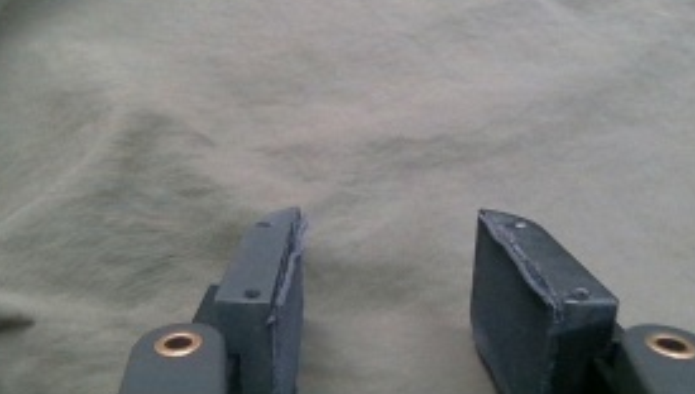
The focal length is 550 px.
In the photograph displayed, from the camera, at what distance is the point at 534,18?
176mm

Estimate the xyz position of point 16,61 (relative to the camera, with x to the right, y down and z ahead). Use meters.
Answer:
(-0.081, -0.033, 0.135)

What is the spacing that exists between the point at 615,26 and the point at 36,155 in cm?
17.4

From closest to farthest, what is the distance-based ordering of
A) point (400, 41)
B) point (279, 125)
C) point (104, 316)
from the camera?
1. point (104, 316)
2. point (279, 125)
3. point (400, 41)

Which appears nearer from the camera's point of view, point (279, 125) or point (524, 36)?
point (279, 125)

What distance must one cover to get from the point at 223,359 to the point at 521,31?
145 mm

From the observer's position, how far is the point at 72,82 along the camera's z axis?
13.5 centimetres

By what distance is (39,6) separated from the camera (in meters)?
0.145

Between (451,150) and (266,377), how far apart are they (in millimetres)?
88

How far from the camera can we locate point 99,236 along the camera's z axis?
0.381 ft

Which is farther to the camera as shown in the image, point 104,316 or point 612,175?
point 612,175

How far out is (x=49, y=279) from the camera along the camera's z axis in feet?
0.359

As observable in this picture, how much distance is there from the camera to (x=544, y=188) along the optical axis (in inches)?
5.61

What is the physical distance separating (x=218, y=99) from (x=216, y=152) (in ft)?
0.053

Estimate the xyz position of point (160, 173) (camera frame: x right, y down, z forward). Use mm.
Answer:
(-43, -5, 126)

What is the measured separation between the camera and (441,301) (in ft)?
0.397

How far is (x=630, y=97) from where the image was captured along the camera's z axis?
0.166 metres

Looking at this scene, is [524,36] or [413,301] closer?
[413,301]

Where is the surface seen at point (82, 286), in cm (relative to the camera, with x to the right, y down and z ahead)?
(-5.4, 1.8, 11.0)

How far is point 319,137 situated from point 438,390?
0.218ft

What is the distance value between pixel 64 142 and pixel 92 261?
0.103 feet

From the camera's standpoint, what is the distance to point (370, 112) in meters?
0.146

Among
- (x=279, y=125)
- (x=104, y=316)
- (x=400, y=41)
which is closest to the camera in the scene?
(x=104, y=316)
